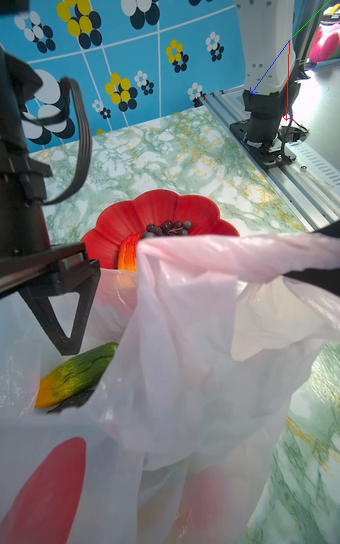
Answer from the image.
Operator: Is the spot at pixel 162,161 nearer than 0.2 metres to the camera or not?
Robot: No
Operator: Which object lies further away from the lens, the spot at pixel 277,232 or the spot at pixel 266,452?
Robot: The spot at pixel 277,232
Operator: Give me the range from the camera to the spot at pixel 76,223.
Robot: 0.446 metres
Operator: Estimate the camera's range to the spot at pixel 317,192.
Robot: 0.388 metres
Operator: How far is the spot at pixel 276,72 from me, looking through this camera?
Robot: 0.316 metres
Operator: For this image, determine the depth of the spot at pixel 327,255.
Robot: 0.058 metres
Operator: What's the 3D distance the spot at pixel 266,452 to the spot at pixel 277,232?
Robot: 0.323 metres
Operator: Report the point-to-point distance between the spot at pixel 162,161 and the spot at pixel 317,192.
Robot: 0.346 metres
